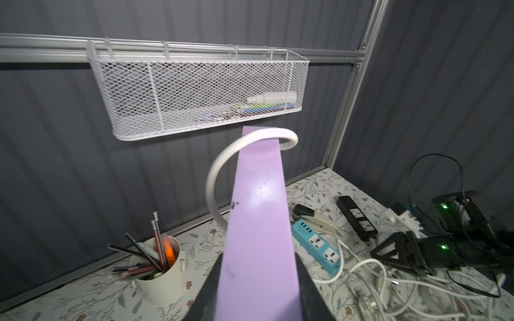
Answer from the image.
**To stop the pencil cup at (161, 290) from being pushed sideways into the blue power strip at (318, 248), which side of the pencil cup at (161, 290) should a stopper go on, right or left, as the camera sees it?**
Right

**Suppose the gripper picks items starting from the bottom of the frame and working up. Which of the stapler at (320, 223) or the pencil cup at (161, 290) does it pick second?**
The stapler

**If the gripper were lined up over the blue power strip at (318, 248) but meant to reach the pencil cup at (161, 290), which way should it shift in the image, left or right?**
Left

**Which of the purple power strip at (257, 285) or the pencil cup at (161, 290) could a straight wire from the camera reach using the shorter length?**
The purple power strip

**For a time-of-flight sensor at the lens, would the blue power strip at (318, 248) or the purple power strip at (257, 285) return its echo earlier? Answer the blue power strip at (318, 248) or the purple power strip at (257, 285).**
The purple power strip

